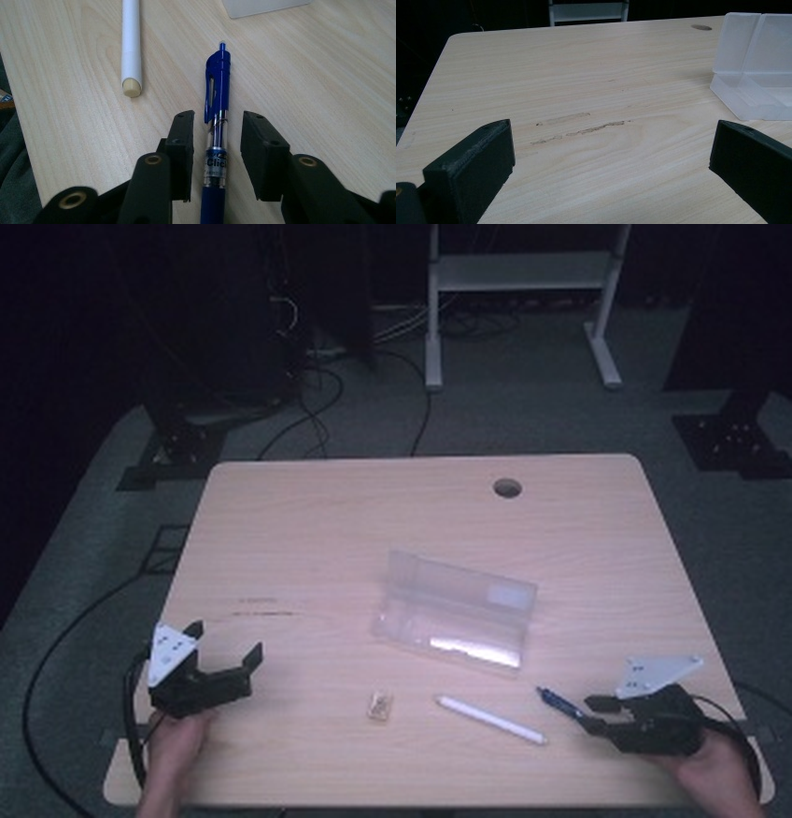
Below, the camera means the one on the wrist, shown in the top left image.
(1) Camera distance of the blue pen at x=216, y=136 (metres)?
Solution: roughly 0.114 m
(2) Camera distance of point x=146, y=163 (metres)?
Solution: roughly 0.066 m
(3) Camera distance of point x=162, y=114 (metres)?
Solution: roughly 0.130 m
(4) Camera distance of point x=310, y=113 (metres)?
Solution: roughly 0.128 m
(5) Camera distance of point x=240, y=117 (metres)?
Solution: roughly 0.128 m
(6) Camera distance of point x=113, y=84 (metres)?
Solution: roughly 0.139 m
